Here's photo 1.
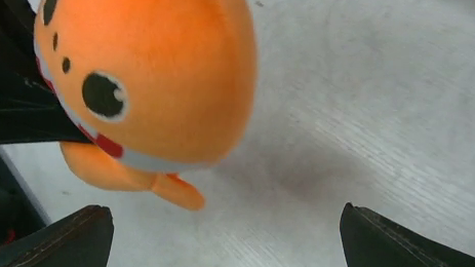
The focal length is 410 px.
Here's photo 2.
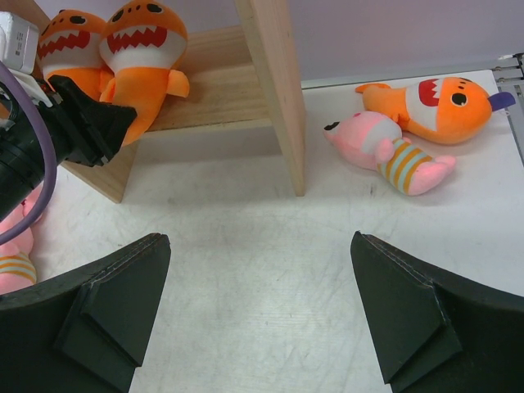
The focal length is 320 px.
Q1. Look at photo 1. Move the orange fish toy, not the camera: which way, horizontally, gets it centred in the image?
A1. right

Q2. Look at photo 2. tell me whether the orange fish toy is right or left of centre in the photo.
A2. left

